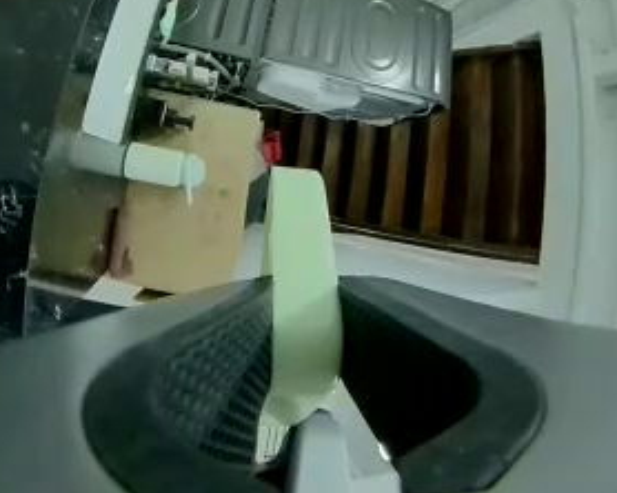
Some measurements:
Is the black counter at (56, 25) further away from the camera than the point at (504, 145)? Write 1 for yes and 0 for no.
0

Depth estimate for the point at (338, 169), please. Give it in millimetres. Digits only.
2708

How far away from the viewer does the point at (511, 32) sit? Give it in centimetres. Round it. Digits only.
163

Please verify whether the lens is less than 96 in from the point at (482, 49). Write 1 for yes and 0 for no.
1

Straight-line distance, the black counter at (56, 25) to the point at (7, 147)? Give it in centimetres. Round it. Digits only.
16

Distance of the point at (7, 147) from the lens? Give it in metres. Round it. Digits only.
0.30

